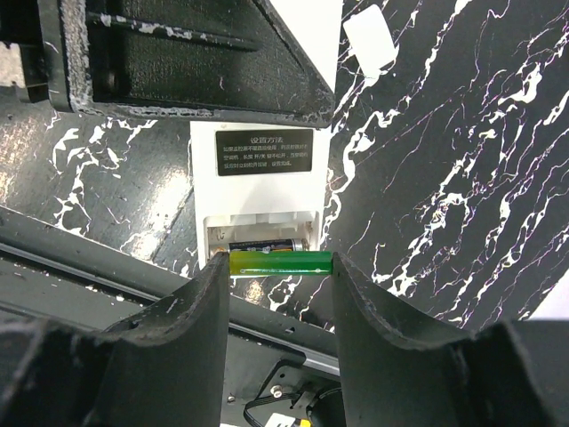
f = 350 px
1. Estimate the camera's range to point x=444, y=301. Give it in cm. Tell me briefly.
45.1 cm.
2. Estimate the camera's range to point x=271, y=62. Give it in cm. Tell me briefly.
11.3 cm.
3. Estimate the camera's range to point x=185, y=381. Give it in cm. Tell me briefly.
7.6 cm.
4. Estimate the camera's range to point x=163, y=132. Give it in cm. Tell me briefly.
28.9 cm.
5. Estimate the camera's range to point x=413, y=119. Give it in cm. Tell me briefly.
34.6 cm.
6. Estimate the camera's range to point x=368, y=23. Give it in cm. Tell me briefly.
29.9 cm.
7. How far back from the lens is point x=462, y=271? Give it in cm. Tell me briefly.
It's roughly 44.1 cm from the lens.
